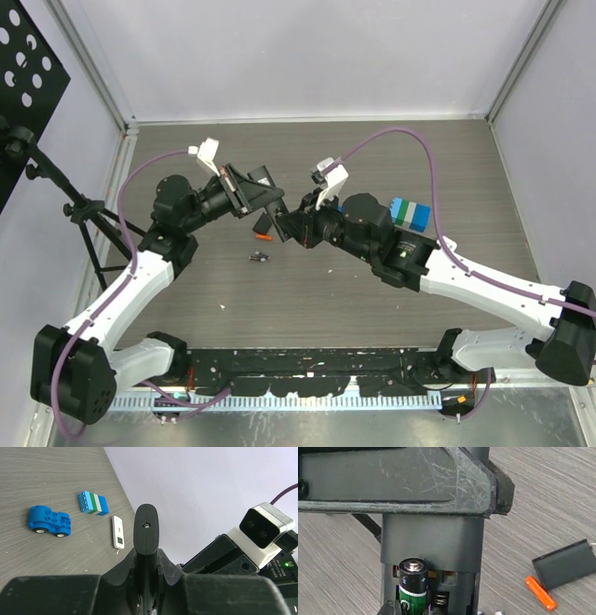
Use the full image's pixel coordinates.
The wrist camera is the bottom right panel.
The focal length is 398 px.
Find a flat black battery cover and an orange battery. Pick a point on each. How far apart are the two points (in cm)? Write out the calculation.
Flat black battery cover: at (567, 563), depth ≈ 41.8 cm
Orange battery: at (541, 592), depth ≈ 40.9 cm
Offset in the image plane ≈ 4.3 cm
Depth offset = 41.8 - 40.9 = 0.9 cm
Total distance = sqrt(offset in the image plane^2 + depth offset^2) = sqrt(4.3^2 + 0.9^2) = 4.4 cm
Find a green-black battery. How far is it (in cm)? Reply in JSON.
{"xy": [414, 589], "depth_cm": 13.8}
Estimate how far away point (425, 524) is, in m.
0.141
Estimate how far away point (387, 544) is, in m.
0.150
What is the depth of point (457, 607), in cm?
14.2
